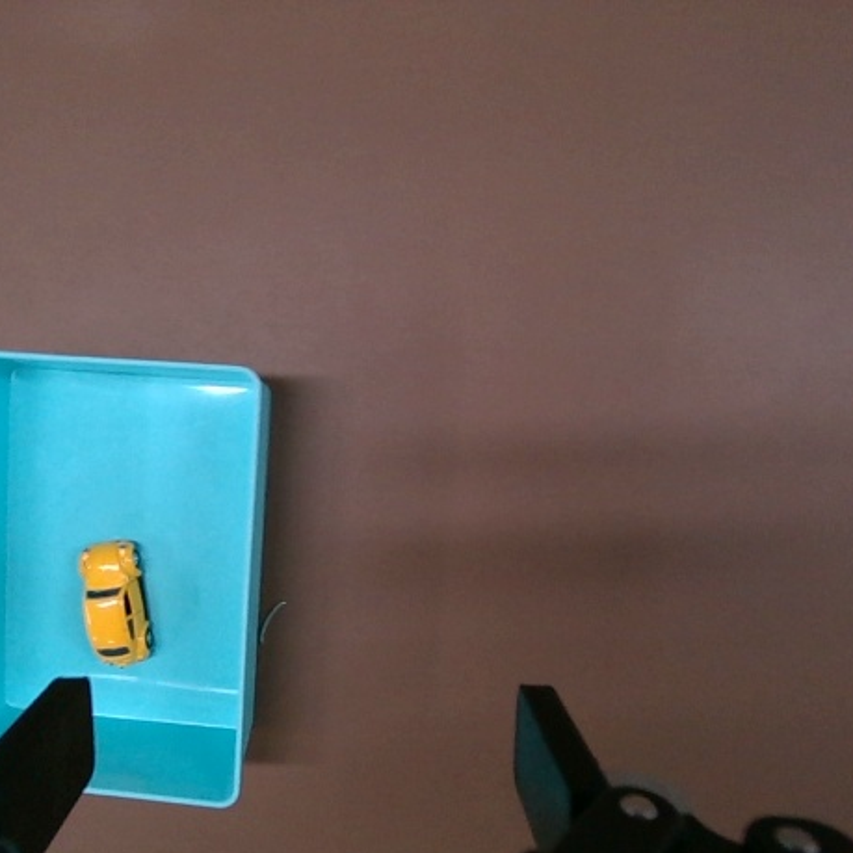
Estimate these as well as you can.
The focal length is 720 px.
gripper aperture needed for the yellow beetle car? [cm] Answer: around 4.6 cm
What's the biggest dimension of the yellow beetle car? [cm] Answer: around 10.3 cm
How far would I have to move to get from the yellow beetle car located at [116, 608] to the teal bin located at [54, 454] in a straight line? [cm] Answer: around 14.2 cm
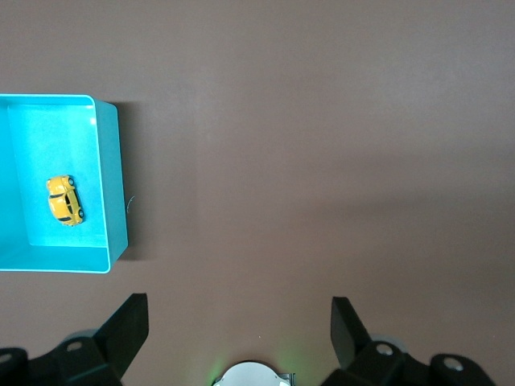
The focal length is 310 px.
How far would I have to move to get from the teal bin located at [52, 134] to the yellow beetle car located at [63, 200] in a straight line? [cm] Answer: around 13.7 cm
